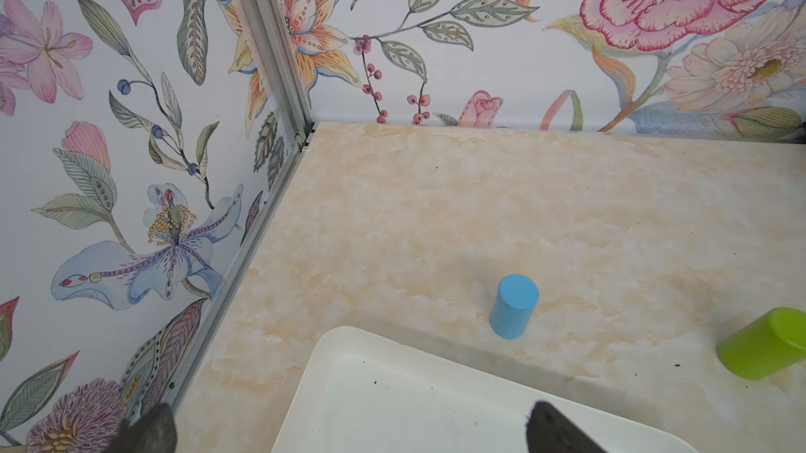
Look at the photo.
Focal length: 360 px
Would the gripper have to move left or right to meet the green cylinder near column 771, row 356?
Right
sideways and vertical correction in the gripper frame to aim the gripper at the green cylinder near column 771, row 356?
0.29 metres to the right, 0.10 metres down
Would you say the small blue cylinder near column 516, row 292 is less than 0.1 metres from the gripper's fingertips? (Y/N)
N
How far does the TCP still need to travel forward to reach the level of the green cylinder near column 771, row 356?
Around 0.12 metres
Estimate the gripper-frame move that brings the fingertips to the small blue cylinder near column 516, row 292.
0.13 metres to the right, 0.09 metres down, 0.17 metres forward
